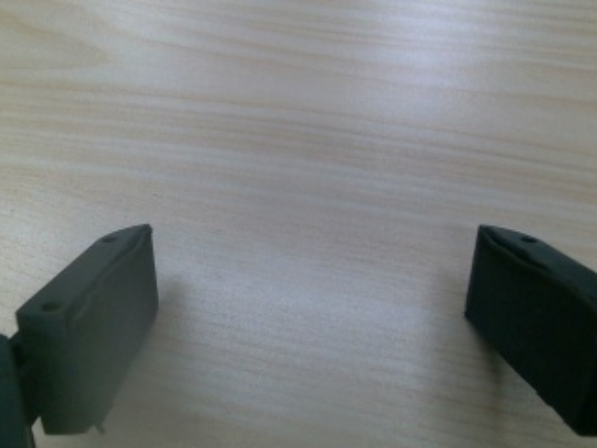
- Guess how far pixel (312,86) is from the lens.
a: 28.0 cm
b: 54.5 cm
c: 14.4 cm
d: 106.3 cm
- c: 14.4 cm
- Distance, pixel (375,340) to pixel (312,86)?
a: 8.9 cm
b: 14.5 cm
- a: 8.9 cm
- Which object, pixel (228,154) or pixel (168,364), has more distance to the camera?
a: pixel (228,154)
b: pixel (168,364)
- a: pixel (228,154)
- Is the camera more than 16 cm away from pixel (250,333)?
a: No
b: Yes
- a: No
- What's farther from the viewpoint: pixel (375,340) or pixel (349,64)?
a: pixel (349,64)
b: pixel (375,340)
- a: pixel (349,64)
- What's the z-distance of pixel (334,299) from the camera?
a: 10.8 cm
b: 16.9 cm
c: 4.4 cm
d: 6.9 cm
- a: 10.8 cm
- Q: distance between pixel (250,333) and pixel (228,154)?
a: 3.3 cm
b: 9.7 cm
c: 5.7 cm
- c: 5.7 cm
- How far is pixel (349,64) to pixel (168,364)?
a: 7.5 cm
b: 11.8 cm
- b: 11.8 cm
